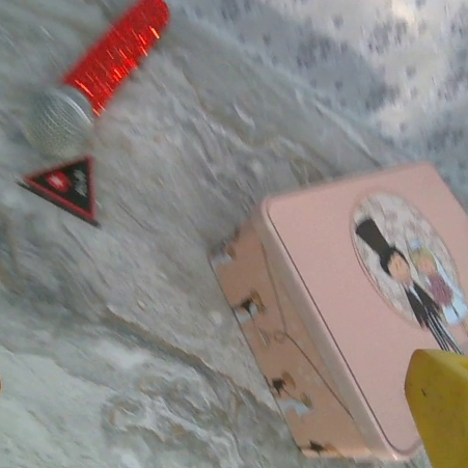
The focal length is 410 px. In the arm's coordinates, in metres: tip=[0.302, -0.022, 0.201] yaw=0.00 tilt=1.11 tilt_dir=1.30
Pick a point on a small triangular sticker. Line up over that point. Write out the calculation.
Small triangular sticker: at (70, 186)
Spot straight below the gripper: (40, 439)
Gap right in the image ≈ -0.014 m, ignoring height (the point only appears right of the landing spot because of the viewpoint)
Gap up in the image ≈ 0.169 m
Image right, in the arm's axes = (cos(yaw), sin(yaw)) = (cos(0.00), sin(0.00)) = (1.000, 0.000)
Image up, in the arm's axes = (-sin(yaw), cos(yaw)) = (0.000, 1.000)
Move = gap right × image right + gap up × image up = -0.014 × (1.000, 0.000) + 0.169 × (0.000, 1.000) = (-0.014, 0.169) m
Goal = tip + move = (0.302, -0.022) + (-0.014, 0.169) = (0.288, 0.147) m
Length of the move = √((-0.014)² + 0.169²) = 0.170 m
Lined up before moving (within 0.02 m)? 0.170 ≥ 0.02, so no
